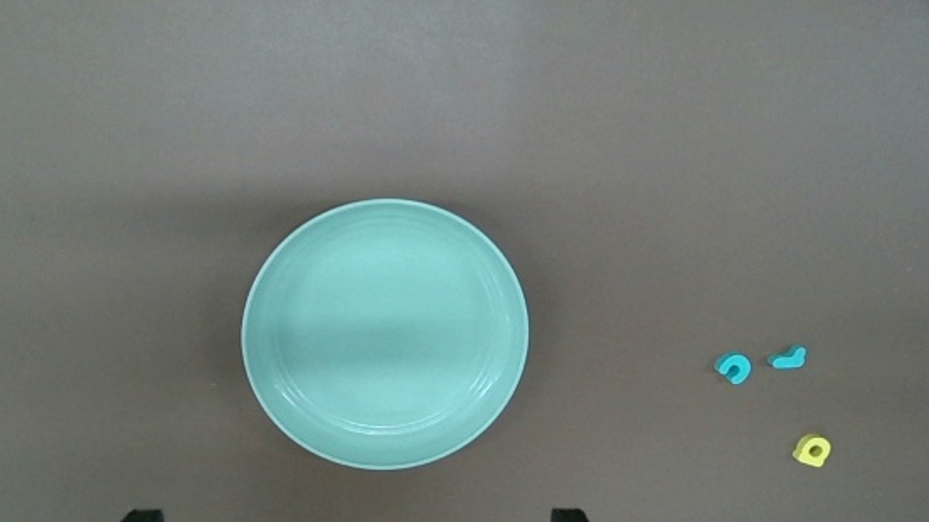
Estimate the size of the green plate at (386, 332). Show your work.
True span ≈ 19.7 cm
Edge pixels: (243, 334), (527, 334)
Span in pixels = 527 - 243 = 284 px
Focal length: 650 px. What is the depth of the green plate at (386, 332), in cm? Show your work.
Distance from the camera = focal length · true span / span in pixels = 650 · 19.7 / 284 = 45.1 cm
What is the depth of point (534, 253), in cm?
47.0
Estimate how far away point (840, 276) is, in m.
0.493
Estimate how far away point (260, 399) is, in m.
0.451
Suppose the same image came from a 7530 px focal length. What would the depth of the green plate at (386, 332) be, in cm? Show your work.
Distance from the camera = focal length · true span / span in pixels = 7530 · 19.7 / 284 = 522.3 cm
